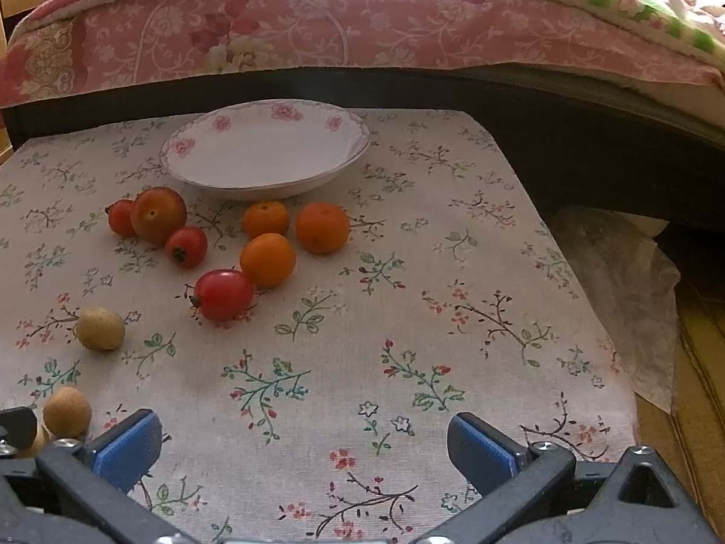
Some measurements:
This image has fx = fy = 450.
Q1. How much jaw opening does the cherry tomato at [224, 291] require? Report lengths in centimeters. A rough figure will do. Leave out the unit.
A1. 3

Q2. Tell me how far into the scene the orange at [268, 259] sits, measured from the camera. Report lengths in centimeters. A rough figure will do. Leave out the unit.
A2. 27

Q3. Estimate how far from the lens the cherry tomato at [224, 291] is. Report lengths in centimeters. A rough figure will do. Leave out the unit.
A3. 25

